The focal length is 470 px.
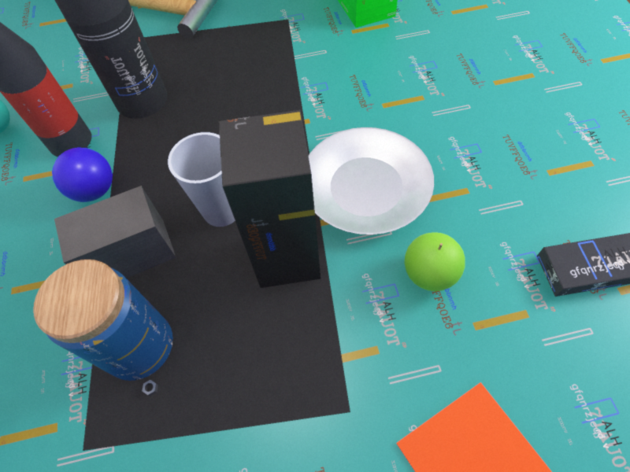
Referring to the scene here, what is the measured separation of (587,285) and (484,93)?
308mm

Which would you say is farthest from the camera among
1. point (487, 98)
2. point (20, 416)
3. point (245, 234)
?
point (487, 98)

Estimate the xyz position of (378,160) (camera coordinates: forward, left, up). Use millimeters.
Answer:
(605, -82, 98)

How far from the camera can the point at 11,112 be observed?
0.684m

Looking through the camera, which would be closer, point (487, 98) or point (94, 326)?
point (94, 326)

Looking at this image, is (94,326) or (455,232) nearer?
(94,326)

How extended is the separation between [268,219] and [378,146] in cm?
25.6

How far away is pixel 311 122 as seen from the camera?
648mm

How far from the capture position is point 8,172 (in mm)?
629

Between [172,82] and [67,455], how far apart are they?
50.8 centimetres

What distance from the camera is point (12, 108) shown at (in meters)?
0.688

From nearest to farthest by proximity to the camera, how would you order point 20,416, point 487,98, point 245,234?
point 245,234 < point 20,416 < point 487,98

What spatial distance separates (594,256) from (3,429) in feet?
2.082

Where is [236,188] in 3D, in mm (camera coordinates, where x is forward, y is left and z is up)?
(361, 60, 37)

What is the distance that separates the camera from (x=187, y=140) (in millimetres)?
507

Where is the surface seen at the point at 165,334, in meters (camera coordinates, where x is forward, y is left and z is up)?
(0.476, 0.152, -0.101)

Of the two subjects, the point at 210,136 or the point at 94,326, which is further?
the point at 210,136

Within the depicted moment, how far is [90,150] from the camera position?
56.7cm

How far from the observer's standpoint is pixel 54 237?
57.4 cm

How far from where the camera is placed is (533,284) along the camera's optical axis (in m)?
0.515

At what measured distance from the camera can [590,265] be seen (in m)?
0.499

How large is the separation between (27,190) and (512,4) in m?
0.774

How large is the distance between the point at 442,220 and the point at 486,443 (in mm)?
246
